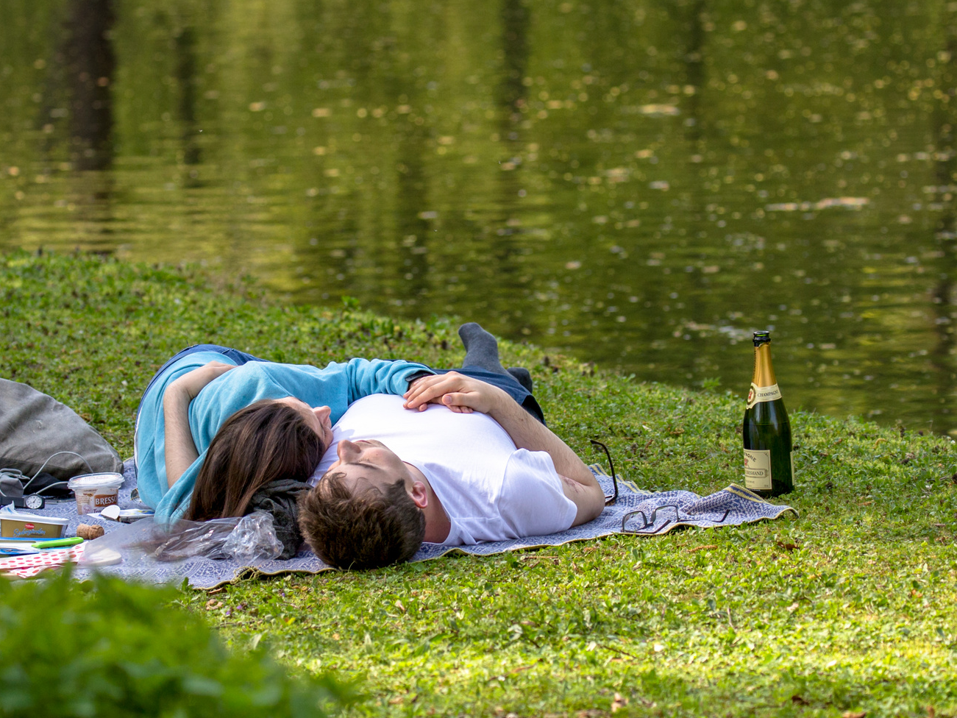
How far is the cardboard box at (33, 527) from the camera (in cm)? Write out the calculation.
Opposite edges: (0, 524), (66, 527)
True span across the view ≈ 28.9 cm
Span in the image = √((66 − 0)² + (527 − 524)²) = 66 px
Focal length ≈ 2370 px
Depth = focal length × true span / span in the image = 2370 × 28.9 / 66 = 1037.8 cm
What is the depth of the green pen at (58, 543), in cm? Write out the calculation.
Opposite edges: (33, 546), (83, 539)
True span across the view ≈ 21.9 cm
Span in the image = √((83 − 33)² + (546 − 539)²) = 50 px
Depth = focal length × true span / span in the image = 2370 × 21.9 / 50 = 1038.1 cm
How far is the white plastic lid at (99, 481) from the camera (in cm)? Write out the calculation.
Opposite edges: (67, 481), (124, 481)
True span across the view ≈ 26.3 cm
Span in the image = 124 − 67 = 57 px
Depth = focal length × true span / span in the image = 2370 × 26.3 / 57 = 1093.5 cm
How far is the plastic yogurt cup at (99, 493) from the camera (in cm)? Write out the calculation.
Opposite edges: (68, 481), (124, 481)
True span across the view ≈ 26.1 cm
Span in the image = 124 − 68 = 56 px
Depth = focal length × true span / span in the image = 2370 × 26.1 / 56 = 1104.6 cm
